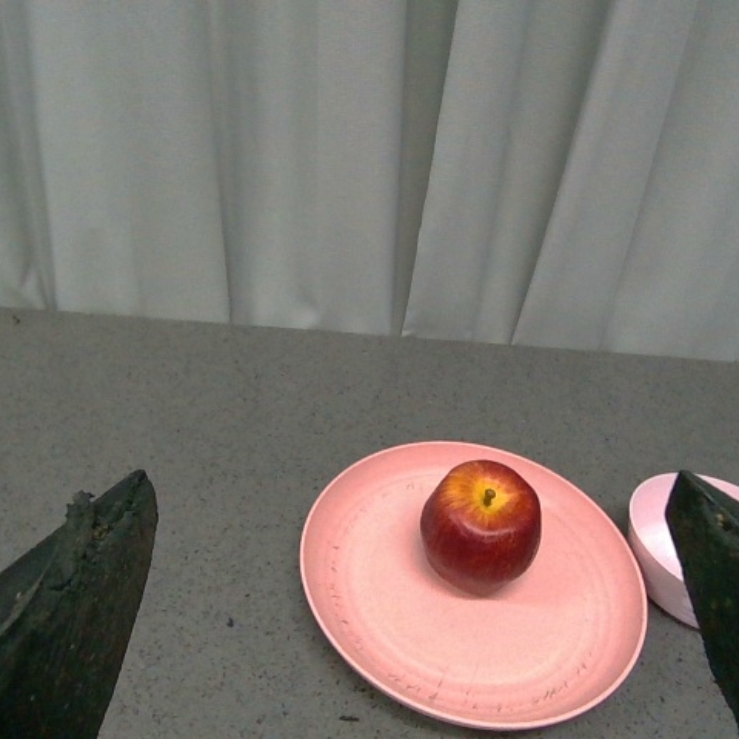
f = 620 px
<question>Hit the apple sideways toward the nearest side edge of the frame. Which way is that, left or right?</question>
<answer>right</answer>
<question>Sideways bump of the apple with the gripper: trailing edge is left or right, camera view?</question>
<answer>left</answer>
